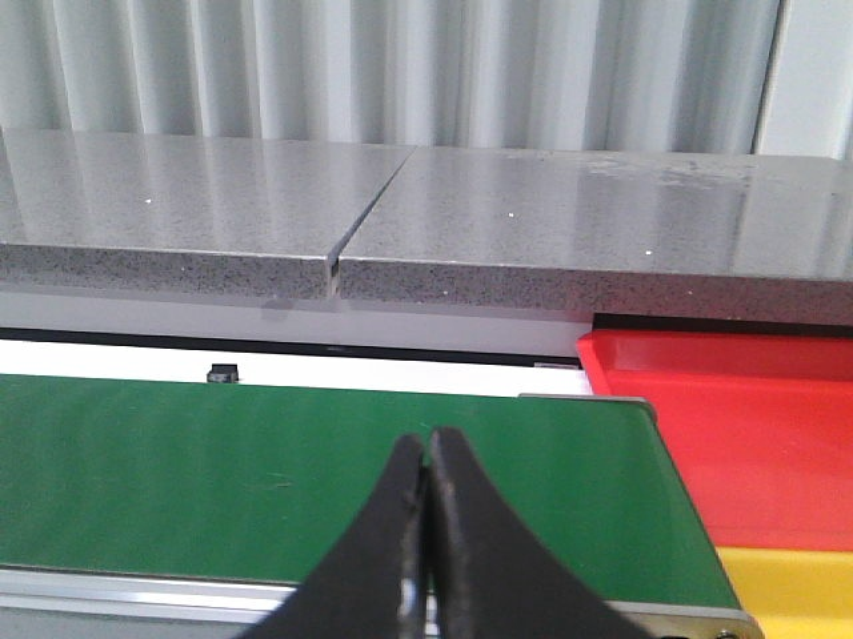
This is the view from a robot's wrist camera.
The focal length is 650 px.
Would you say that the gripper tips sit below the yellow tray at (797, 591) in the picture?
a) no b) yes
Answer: a
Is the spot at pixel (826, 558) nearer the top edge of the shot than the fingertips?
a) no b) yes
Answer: a
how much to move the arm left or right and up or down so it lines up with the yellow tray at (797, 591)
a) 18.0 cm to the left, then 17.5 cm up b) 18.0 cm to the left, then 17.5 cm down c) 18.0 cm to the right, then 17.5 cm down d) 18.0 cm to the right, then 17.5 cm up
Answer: c
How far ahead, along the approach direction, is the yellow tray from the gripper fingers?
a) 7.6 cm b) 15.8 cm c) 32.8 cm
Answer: b
